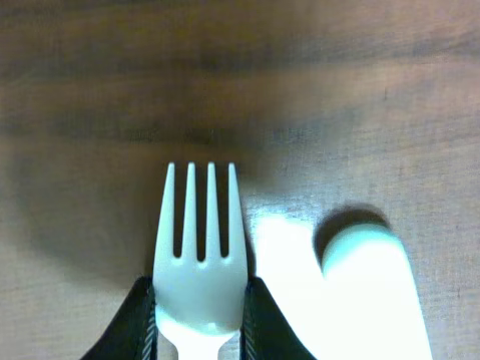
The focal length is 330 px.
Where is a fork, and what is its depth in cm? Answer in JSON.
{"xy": [199, 287], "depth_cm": 8.8}
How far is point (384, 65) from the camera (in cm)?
7.7
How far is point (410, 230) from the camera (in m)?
0.092
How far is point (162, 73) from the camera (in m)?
0.078
